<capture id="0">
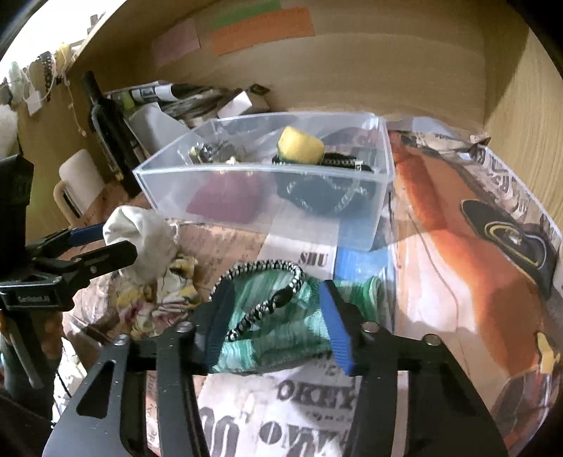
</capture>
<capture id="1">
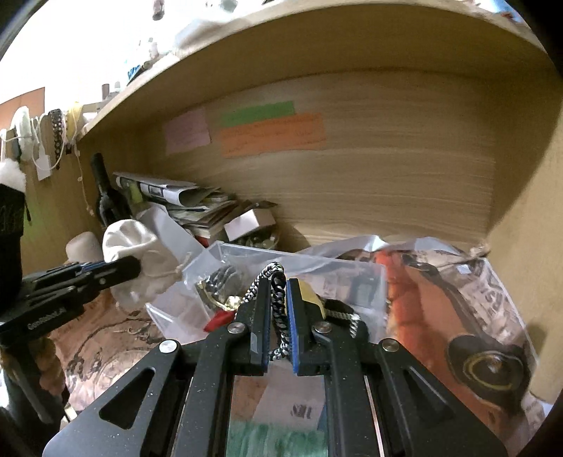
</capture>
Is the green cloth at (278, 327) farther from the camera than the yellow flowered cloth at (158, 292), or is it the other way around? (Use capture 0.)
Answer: the yellow flowered cloth
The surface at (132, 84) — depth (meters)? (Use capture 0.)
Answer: 0.377 metres
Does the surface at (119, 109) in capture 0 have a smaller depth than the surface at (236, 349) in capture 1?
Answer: no
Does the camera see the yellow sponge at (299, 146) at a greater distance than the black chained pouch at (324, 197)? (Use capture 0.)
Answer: yes
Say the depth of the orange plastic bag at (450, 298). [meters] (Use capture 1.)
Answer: 0.236 metres
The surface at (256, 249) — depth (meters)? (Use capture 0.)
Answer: 0.190 metres
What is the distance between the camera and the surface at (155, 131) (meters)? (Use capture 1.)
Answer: 0.452 metres
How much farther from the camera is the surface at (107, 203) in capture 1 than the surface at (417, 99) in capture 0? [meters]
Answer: 0.041 metres
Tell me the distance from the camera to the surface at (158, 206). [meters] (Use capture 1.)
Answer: 0.364 metres
